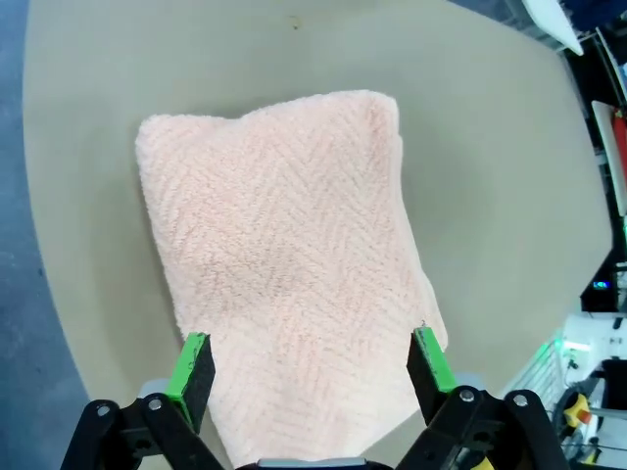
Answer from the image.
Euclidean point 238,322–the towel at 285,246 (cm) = 6
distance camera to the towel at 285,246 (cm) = 22
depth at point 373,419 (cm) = 24
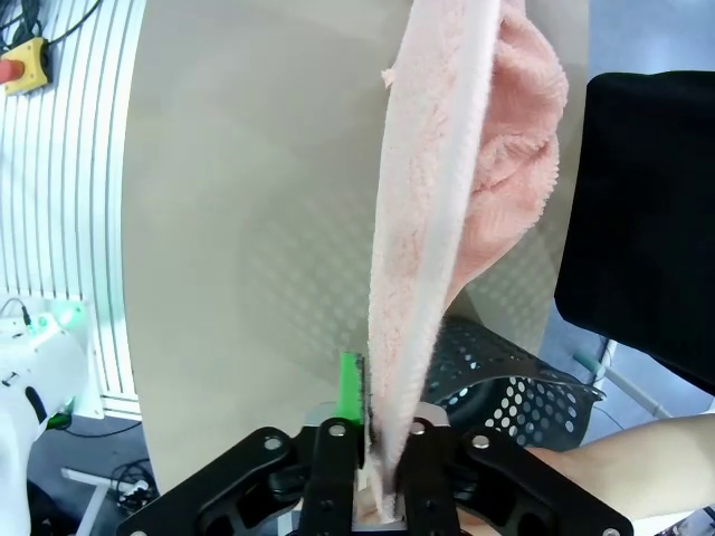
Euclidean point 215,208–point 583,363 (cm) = 188
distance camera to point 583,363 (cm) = 174
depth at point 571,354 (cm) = 177
